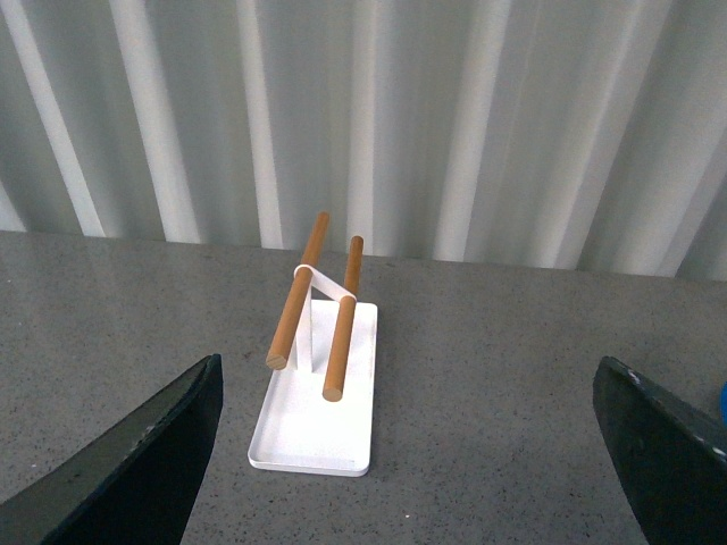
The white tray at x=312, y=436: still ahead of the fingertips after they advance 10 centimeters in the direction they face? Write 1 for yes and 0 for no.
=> 1
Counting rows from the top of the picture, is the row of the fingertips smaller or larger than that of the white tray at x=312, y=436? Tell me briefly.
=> The row number is smaller for the fingertips.
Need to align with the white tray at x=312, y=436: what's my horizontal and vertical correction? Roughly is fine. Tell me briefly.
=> 5 centimeters left and 26 centimeters down should do it.
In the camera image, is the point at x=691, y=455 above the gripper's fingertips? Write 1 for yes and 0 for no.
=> 0.
